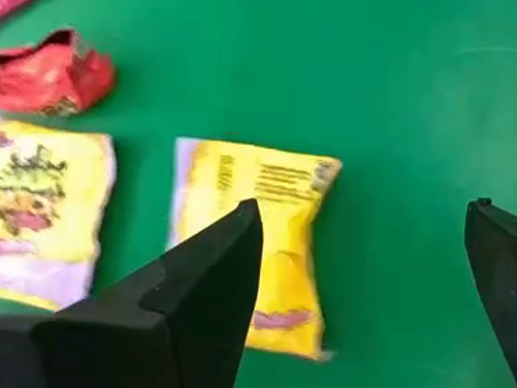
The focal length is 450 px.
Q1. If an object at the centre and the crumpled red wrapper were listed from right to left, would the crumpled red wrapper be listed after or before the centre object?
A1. After.

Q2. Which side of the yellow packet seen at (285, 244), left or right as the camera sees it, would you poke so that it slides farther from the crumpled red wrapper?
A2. Left.

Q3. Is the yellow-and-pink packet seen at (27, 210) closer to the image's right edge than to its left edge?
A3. No.

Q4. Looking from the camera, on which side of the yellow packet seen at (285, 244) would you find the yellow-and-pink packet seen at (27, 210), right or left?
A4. Left.

